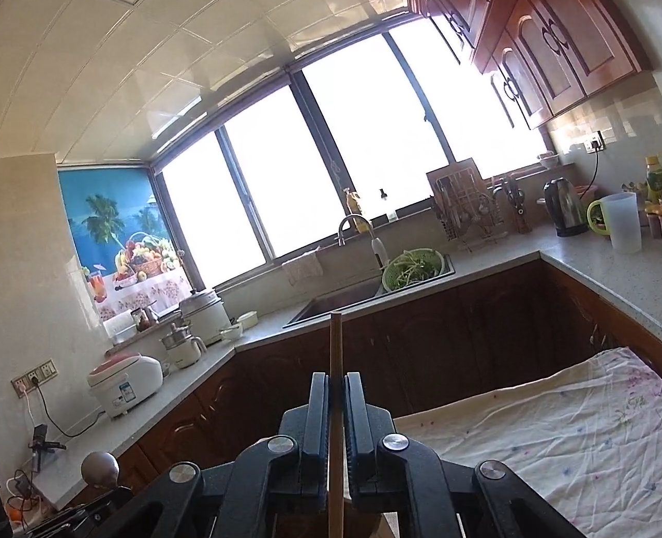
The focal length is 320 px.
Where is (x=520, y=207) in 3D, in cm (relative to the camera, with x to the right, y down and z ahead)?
(89.4, -31.0, 130.5)

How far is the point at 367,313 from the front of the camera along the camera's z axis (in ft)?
4.13

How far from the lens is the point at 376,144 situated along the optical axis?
181.8 centimetres

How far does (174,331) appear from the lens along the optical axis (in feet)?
4.78

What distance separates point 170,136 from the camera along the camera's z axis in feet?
6.89

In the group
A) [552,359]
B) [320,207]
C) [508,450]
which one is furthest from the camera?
[320,207]

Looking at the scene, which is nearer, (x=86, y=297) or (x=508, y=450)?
(x=508, y=450)

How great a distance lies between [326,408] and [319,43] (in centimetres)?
221.0

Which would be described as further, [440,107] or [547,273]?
[440,107]

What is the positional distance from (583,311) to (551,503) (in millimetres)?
691

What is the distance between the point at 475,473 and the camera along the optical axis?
0.06m

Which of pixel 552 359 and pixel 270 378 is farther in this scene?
pixel 270 378

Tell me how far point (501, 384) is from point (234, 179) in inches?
80.03

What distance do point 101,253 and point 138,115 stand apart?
0.89 meters

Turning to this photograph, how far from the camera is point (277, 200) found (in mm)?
2090

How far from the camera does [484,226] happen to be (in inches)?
55.19

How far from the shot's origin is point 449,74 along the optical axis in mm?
1586

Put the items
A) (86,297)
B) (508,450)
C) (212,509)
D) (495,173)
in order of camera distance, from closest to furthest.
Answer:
(212,509) < (508,450) < (86,297) < (495,173)

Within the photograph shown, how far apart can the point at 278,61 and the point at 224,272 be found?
157.4cm

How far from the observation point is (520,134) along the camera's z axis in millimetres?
1397

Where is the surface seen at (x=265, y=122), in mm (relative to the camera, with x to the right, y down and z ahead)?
(-448, -1016, 1999)

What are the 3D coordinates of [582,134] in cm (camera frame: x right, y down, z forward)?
(122.1, -70.0, 109.9)

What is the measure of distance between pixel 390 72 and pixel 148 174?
194.9cm
